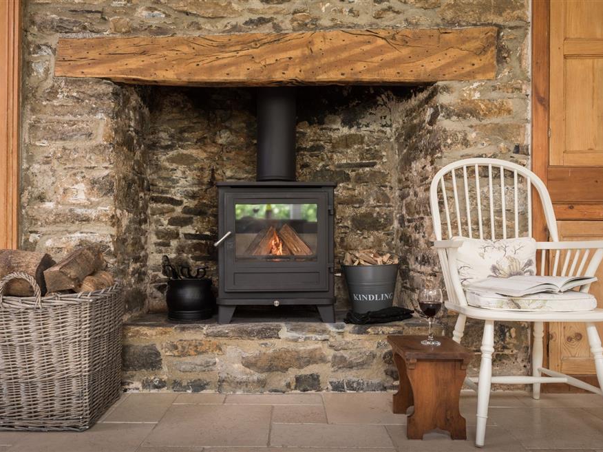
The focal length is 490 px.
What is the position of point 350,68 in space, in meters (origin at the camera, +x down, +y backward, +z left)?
(-0.84, -2.64, -0.26)

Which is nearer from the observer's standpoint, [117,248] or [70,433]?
[70,433]

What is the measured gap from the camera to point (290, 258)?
2.78 m

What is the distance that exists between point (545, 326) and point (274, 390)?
4.88ft

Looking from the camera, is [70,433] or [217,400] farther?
[217,400]

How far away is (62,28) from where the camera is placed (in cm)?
264

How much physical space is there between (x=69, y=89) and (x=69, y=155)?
1.17 ft

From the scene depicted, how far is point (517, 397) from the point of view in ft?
8.39

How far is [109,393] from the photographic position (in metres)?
2.35

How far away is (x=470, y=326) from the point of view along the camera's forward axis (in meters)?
2.66

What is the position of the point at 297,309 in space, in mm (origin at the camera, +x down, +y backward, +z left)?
(531, -3125, 24)

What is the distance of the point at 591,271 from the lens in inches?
86.1

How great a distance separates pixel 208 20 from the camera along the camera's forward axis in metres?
2.67

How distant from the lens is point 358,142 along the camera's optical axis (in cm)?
337

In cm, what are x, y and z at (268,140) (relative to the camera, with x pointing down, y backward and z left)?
(-51, -292, 20)

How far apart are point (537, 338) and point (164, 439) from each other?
185 centimetres

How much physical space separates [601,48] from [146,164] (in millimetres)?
2744

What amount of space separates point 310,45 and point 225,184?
0.88 metres

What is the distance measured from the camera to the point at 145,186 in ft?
10.5

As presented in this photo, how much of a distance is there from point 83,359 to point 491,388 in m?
2.05

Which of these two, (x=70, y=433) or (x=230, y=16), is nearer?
(x=70, y=433)
